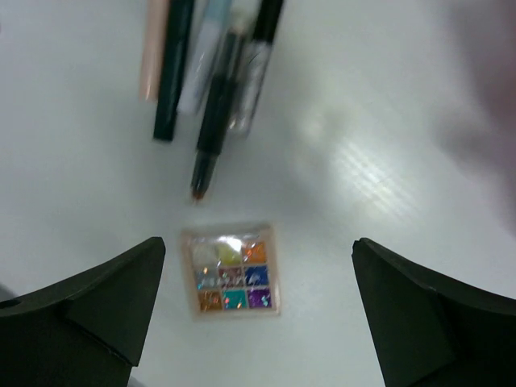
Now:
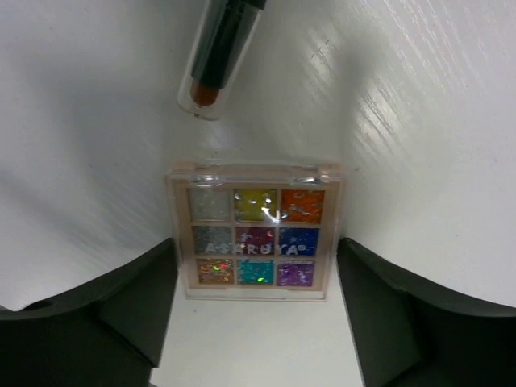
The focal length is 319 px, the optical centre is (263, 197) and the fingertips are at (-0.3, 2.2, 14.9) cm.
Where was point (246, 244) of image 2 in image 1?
[225, 279]
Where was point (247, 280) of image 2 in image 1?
[231, 305]
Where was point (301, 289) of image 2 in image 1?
[264, 308]
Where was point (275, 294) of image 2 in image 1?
[250, 314]
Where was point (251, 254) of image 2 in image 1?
[229, 286]
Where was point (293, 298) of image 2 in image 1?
[261, 316]
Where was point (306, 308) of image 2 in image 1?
[272, 325]
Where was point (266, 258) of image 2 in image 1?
[239, 288]
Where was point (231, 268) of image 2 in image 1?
[219, 297]
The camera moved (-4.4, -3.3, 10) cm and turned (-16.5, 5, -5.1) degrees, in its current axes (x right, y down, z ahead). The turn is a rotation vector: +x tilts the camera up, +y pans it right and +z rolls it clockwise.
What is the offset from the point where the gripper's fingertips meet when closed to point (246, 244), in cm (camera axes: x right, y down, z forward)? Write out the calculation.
Match in image 1: (225, 279)
Lens distortion: small
Without the rotation = (225, 279) rotated by (16.5, -5, 5.1) degrees = (195, 181)
Parallax in y = 181 - 244 = -63 px
Pixels from centre = 181 - 197 = -16 px
Depth = (focal length * move down - pixels from centre * move ahead) / parallax = (319 * (-3.3) - (-16) * 10) / (-63) = (-1052.7 - (-160)) / (-63) = -892.7 / (-63) = 14.2 cm
Right of the camera = (x - centre x) * depth / focal length = (246 - 263) * 14.2 / 319 = -0.8 cm
Down from the camera = (y - centre y) * depth / focal length = (244 - 197) * 14.2 / 319 = 2.1 cm
From the fingertips = (right, down, depth) - fingertips = (-0.8, 2.1, 14.2) - (-0.3, 2.2, 14.9) = (-0.5, -0.1, -0.7) cm
Would the fingertips close on that exact spot? yes
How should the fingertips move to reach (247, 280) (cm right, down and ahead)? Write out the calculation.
Match in image 1: (231, 305)
Lens distortion: small
Without the rotation = (231, 305) rotated by (16.5, -5, 5.1) degrees = (200, 206)
Parallax in y = 206 - 280 = -74 px
Pixels from centre = 206 - 197 = 9 px
Depth = (focal length * move down - pixels from centre * move ahead) / parallax = (319 * (-3.3) - 9 * 10) / (-74) = (-1052.7 - 90) / (-74) = -1142.7 / (-74) = 15.4 cm
Right of the camera = (x - centre x) * depth / focal length = (247 - 263) * 15.4 / 319 = -0.8 cm
Down from the camera = (y - centre y) * depth / focal length = (280 - 197) * 15.4 / 319 = 4.0 cm
From the fingertips = (right, down, depth) - fingertips = (-0.8, 4.0, 15.4) - (-0.3, 2.2, 14.9) = (-0.5, 1.8, 0.5) cm
Would the fingertips close on that exact spot? maybe
